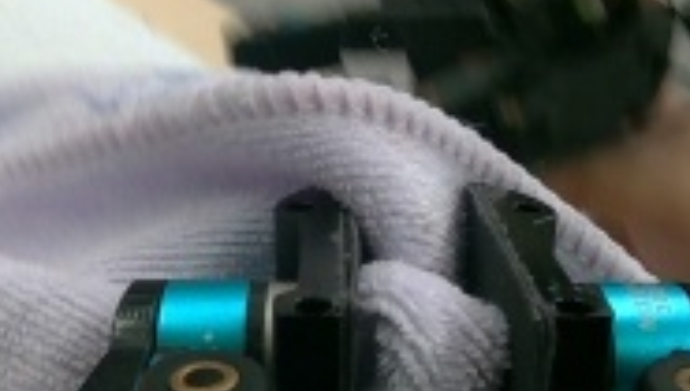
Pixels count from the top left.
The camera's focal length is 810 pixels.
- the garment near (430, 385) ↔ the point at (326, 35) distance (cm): 20
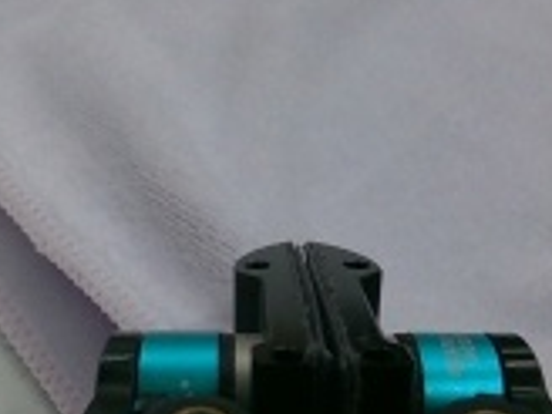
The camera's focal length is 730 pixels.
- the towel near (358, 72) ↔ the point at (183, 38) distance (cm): 5
